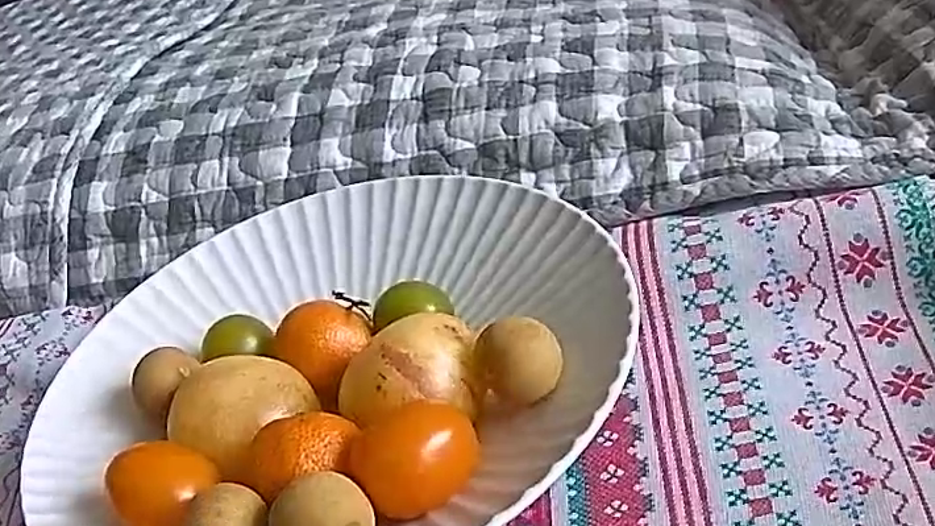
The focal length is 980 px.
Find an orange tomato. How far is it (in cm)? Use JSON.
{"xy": [415, 458], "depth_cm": 26.4}
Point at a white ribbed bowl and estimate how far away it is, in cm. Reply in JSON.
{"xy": [510, 249], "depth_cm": 35.4}
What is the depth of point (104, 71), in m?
0.52
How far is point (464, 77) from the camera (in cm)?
42.6
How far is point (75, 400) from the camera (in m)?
0.34
